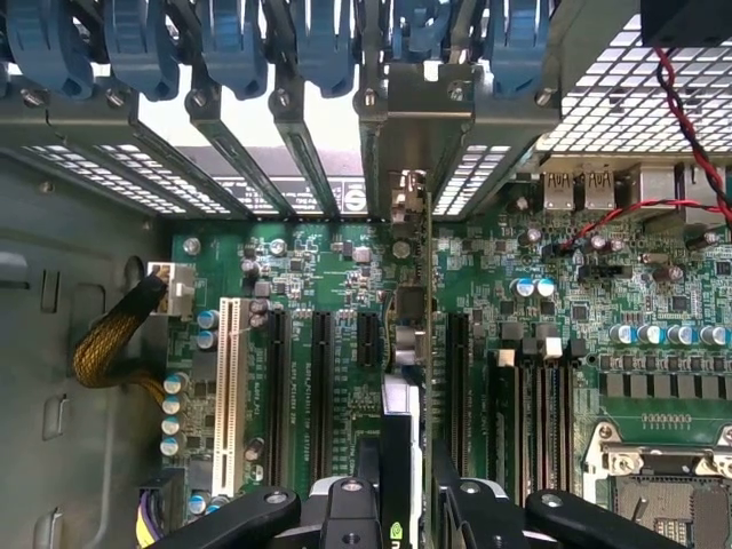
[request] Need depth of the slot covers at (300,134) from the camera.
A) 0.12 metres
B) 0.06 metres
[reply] A
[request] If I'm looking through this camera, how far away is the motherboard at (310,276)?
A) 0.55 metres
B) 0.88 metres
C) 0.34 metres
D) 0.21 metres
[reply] D
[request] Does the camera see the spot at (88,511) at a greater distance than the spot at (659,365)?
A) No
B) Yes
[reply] A
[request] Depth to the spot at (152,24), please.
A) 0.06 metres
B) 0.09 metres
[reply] B
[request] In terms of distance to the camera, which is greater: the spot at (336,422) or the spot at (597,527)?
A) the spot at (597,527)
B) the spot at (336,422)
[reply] B
